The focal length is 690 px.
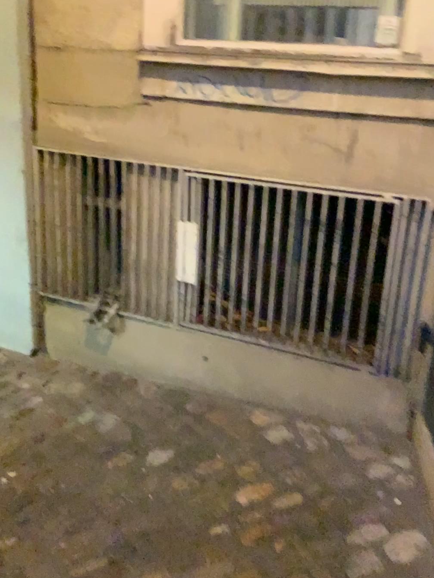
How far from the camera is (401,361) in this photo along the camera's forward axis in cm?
222

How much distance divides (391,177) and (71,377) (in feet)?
4.89

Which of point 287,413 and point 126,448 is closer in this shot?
point 126,448

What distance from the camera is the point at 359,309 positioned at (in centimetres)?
233

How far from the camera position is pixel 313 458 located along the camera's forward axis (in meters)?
2.20

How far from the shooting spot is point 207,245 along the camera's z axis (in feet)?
8.42

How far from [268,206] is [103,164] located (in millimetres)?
648

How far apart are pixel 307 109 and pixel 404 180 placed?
0.37 metres

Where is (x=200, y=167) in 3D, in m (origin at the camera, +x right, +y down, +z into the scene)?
(-0.06, -0.42, 2.38)

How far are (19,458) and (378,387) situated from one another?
1.20 metres

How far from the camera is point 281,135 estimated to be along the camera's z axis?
7.27ft

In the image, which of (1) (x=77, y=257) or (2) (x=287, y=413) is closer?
(2) (x=287, y=413)

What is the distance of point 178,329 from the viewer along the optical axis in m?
2.63

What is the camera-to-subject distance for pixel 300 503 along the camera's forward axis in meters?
1.99

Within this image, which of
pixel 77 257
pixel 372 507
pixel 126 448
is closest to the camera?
pixel 372 507

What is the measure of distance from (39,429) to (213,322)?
0.73 meters

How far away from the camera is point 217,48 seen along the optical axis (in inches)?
88.5

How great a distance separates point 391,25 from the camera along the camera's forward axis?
2001 mm

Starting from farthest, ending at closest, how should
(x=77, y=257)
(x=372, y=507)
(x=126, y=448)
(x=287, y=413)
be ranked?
1. (x=77, y=257)
2. (x=287, y=413)
3. (x=126, y=448)
4. (x=372, y=507)

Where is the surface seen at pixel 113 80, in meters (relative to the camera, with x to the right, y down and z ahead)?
(-0.37, -0.75, 2.46)

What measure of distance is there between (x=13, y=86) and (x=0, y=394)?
46.8 inches

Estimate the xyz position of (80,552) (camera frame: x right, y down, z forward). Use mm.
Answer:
(-359, 695, 1826)
